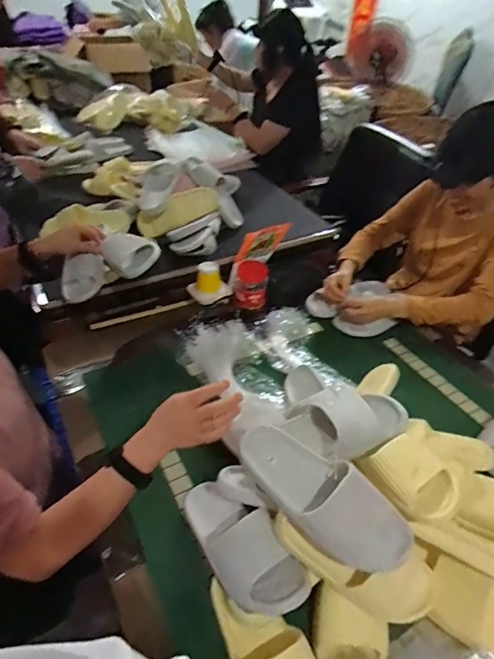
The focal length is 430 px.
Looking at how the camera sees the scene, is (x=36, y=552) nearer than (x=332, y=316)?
Yes

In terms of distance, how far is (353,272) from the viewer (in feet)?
4.007

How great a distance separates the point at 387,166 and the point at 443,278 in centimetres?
76.0

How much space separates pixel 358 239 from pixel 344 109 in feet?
5.648

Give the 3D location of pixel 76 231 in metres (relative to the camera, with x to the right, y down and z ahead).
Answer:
(-0.385, -0.222, 0.959)

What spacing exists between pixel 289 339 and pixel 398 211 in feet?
1.725

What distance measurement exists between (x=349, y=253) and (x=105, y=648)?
44.48 inches

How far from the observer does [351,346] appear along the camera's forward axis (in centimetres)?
114.6

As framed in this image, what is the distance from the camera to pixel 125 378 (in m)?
0.988

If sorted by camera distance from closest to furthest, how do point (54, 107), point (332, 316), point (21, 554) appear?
1. point (21, 554)
2. point (332, 316)
3. point (54, 107)

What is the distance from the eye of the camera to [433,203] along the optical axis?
3.922ft

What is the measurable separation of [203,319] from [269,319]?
6.55 inches

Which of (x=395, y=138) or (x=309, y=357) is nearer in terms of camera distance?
(x=309, y=357)

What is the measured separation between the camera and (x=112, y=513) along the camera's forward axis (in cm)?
62.2

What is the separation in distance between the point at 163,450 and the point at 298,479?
0.202m

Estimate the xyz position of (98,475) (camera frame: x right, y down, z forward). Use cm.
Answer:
(-21.5, 21.1, 62.6)

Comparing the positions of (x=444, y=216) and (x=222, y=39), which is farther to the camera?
(x=222, y=39)

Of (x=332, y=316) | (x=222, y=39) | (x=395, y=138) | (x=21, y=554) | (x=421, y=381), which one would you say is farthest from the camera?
(x=222, y=39)

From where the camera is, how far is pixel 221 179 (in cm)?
126.2

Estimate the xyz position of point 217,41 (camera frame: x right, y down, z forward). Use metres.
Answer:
(-0.168, -1.652, 2.405)

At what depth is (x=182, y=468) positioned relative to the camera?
2.769 ft

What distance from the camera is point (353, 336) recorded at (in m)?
1.155

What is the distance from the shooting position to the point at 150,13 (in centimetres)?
180.7
